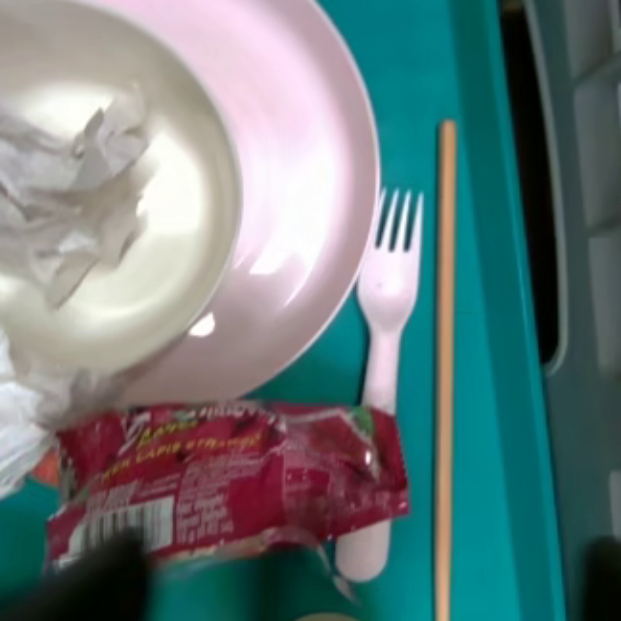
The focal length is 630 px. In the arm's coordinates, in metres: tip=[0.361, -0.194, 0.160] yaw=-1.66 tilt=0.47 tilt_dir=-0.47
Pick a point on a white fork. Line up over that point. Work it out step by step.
White fork: pixel (390, 278)
Going straight down, the gripper lands at: (300, 435)
Offset right in the image ~ 0.040 m
Offset up in the image ~ 0.055 m
Image right, in the arm's axes = (cos(yaw), sin(yaw)) = (cos(-1.66), sin(-1.66)) = (-0.089, -0.996)
Image up, in the arm's axes = (-sin(yaw), cos(yaw)) = (0.996, -0.089)
Move = offset right * image right + offset up * image up = 0.040 * (-0.089, -0.996) + 0.055 * (0.996, -0.089) = (0.051, -0.045) m
Target = tip + move = (0.361, -0.194) + (0.051, -0.045) = (0.412, -0.239) m
Distance to move = sqrt(0.051**2 + (-0.045)**2) = 0.068 m
Lined up already (within 0.02 m)? 0.068 >= 0.02, so no
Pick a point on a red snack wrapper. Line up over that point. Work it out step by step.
Red snack wrapper: pixel (240, 478)
Going straight down, the gripper lands at: (300, 435)
Offset right in the image ~ -0.019 m
Offset up in the image ~ -0.011 m
Image right, in the arm's axes = (cos(yaw), sin(yaw)) = (cos(-1.66), sin(-1.66)) = (-0.089, -0.996)
Image up, in the arm's axes = (-sin(yaw), cos(yaw)) = (0.996, -0.089)
Move = offset right * image right + offset up * image up = -0.019 * (-0.089, -0.996) + (-0.011) * (0.996, -0.089) = (-0.009, 0.020) m
Target = tip + move = (0.361, -0.194) + (-0.009, 0.020) = (0.352, -0.174) m
Distance to move = sqrt((-0.009)**2 + 0.020**2) = 0.022 m
Lined up already (within 0.02 m)? 0.022 >= 0.02, so no
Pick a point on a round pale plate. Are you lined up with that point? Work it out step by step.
Round pale plate: pixel (257, 41)
Going straight down, the gripper lands at: (300, 435)
Offset right in the image ~ -0.014 m
Offset up in the image ~ 0.142 m
Image right, in the arm's axes = (cos(yaw), sin(yaw)) = (cos(-1.66), sin(-1.66)) = (-0.089, -0.996)
Image up, in the arm's axes = (-sin(yaw), cos(yaw)) = (0.996, -0.089)
Move = offset right * image right + offset up * image up = -0.014 * (-0.089, -0.996) + 0.142 * (0.996, -0.089) = (0.143, 0.001) m
Target = tip + move = (0.361, -0.194) + (0.143, 0.001) = (0.504, -0.193) m
Distance to move = sqrt(0.143**2 + 0.001**2) = 0.143 m
Lined up (within 0.02 m)? 0.143 >= 0.02, so no
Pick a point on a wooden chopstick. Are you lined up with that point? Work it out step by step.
Wooden chopstick: pixel (449, 125)
Going straight down, the gripper lands at: (300, 435)
Offset right in the image ~ 0.065 m
Offset up in the image ~ 0.119 m
Image right, in the arm's axes = (cos(yaw), sin(yaw)) = (cos(-1.66), sin(-1.66)) = (-0.089, -0.996)
Image up, in the arm's axes = (-sin(yaw), cos(yaw)) = (0.996, -0.089)
Move = offset right * image right + offset up * image up = 0.065 * (-0.089, -0.996) + 0.119 * (0.996, -0.089) = (0.113, -0.075) m
Target = tip + move = (0.361, -0.194) + (0.113, -0.075) = (0.474, -0.269) m
Distance to move = sqrt(0.113**2 + (-0.075)**2) = 0.136 m
Lined up (within 0.02 m)? 0.136 >= 0.02, so no
